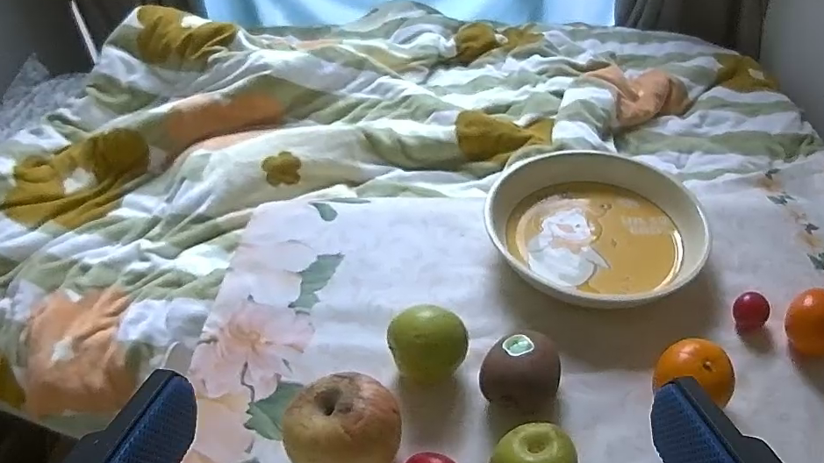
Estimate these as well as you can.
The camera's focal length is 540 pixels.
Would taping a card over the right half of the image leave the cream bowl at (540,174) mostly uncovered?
No.
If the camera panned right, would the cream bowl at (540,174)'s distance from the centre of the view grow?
No.
